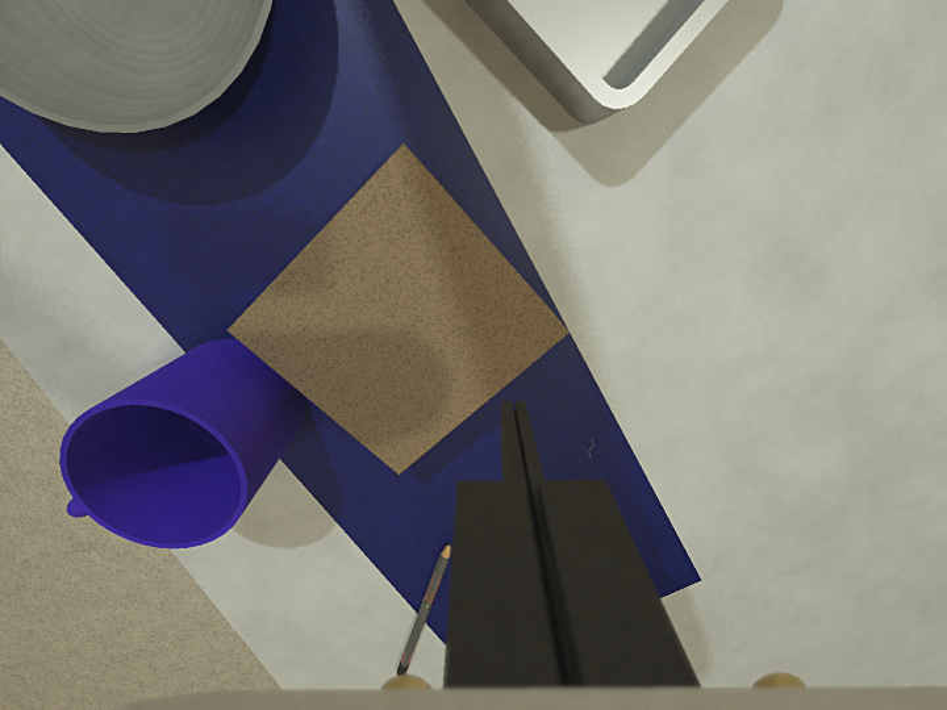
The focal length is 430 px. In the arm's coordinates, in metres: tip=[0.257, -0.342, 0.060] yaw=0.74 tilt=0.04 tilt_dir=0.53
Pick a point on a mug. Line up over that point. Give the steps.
Mug: pixel (172, 456)
Going straight down, the gripper lands at: (489, 331)
Error right in the picture ≈ -0.188 m
Error up in the picture ≈ -0.077 m
Picture right, in the arm's axes = (cos(yaw), sin(yaw)) = (cos(0.74), sin(0.74)) = (0.738, 0.674)
Picture up, in the arm's axes = (-sin(yaw), cos(yaw)) = (-0.674, 0.738)
Move = error right * picture right + error up * picture up = -0.188 * (0.738, 0.674) + (-0.077) * (-0.674, 0.738) = (-0.087, -0.184) m
New position = tip + move = (0.257, -0.342) + (-0.087, -0.184) = (0.170, -0.526) m
Length of the move = sqrt((-0.087)^2 + (-0.184)^2) = 0.204 m
Lined up before the move (within 0.02 m)? 0.204 >= 0.02, so no
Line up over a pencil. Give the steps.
Pencil: pixel (424, 609)
Going straight down, the gripper lands at: (489, 331)
Error right in the picture ≈ -0.049 m
Error up in the picture ≈ -0.234 m
Picture right, in the arm's axes = (cos(yaw), sin(yaw)) = (cos(0.74), sin(0.74)) = (0.738, 0.674)
Picture up, in the arm's axes = (-sin(yaw), cos(yaw)) = (-0.674, 0.738)
Move = error right * picture right + error up * picture up = -0.049 * (0.738, 0.674) + (-0.234) * (-0.674, 0.738) = (0.122, -0.206) m
New position = tip + move = (0.257, -0.342) + (0.122, -0.206) = (0.379, -0.548) m
Length of the move = sqrt(0.122^2 + (-0.206)^2) = 0.239 m
Lined up before the move (within 0.02 m)? 0.239 >= 0.02, so no
